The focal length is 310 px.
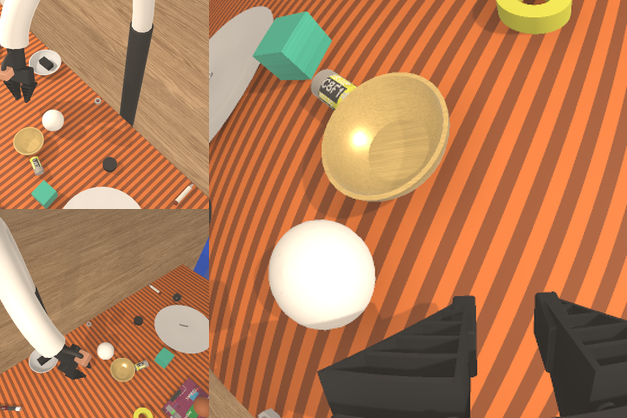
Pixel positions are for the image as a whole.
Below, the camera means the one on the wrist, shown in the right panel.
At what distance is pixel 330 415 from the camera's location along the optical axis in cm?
20.0

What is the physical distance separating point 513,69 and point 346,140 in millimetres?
133

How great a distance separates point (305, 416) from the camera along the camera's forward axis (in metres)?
0.207

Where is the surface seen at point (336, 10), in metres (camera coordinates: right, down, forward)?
(-0.101, -0.221, 0.299)

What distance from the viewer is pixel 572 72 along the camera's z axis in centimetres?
19.1

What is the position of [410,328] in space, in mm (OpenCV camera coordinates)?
(-3, 37, 94)

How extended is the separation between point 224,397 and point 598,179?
186.8 centimetres

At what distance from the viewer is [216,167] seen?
1.007 ft

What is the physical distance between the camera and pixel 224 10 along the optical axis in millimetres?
444

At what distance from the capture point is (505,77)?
208 mm

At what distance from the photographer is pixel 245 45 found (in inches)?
13.74

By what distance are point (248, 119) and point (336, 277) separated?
24.3 centimetres

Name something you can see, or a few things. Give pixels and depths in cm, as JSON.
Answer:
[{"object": "battery", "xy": [331, 87], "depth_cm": 22.9}, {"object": "ball", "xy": [322, 274], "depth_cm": 15.4}, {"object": "bowl", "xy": [386, 137], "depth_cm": 22.5}, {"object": "cube", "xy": [293, 46], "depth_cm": 24.4}, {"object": "plate", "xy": [224, 79], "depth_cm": 34.4}]

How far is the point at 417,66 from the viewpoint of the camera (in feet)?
0.776

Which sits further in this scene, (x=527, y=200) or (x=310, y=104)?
(x=310, y=104)

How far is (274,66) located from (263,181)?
0.111m

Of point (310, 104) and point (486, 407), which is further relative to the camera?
point (310, 104)
